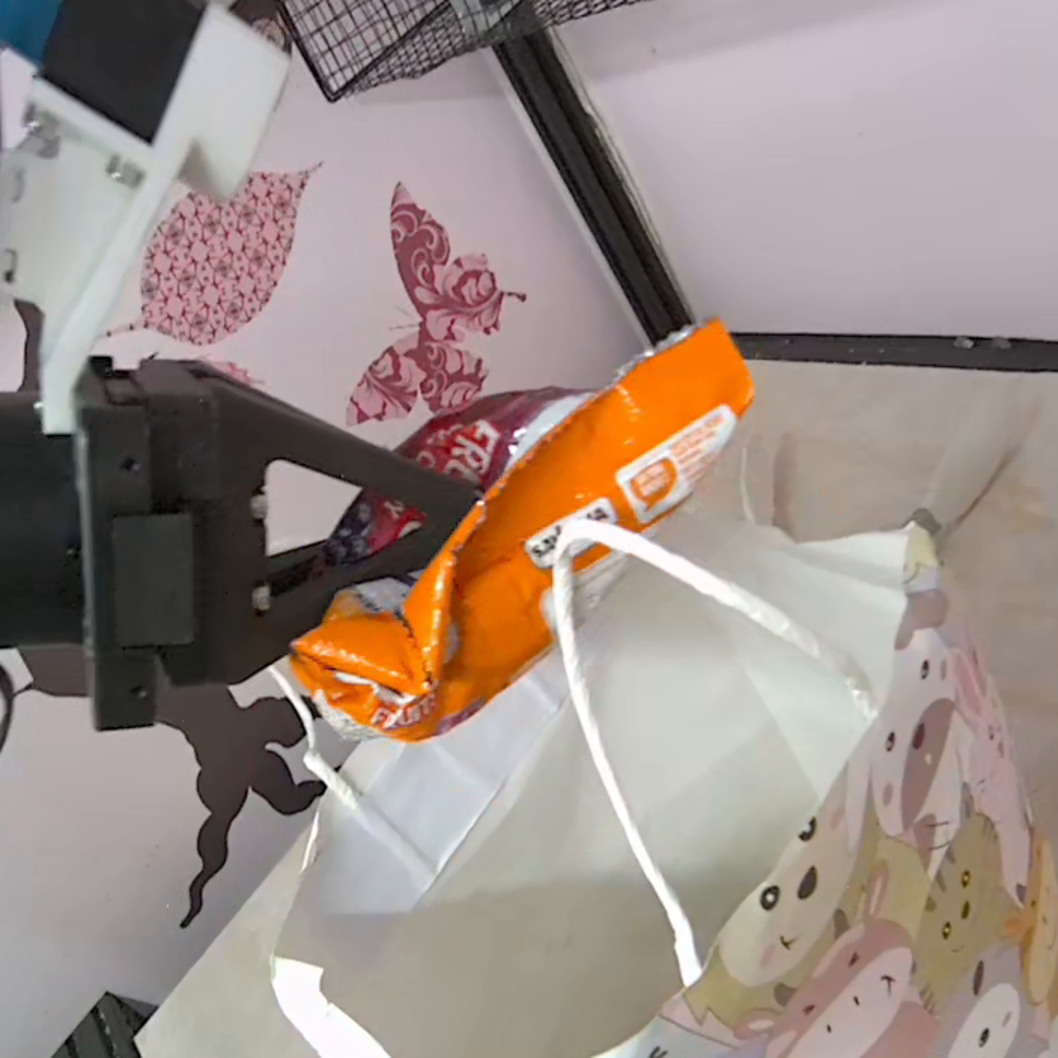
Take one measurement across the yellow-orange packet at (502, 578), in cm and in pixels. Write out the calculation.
True size ≈ 11.8 cm
Edges: (335, 711), (752, 382)
Size in pixels = √((752 - 335)² + (711 - 382)²) = 531 px
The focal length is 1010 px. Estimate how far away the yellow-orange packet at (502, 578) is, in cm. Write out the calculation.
Depth = focal length · true size / size in pixels = 1010 · 11.8 / 531 = 22.4 cm
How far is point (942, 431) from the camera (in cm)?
65.3
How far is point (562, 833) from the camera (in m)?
0.382
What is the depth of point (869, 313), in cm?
76.5
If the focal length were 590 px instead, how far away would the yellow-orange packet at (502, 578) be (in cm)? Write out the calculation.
Depth = focal length · true size / size in pixels = 590 · 11.8 / 531 = 13.1 cm
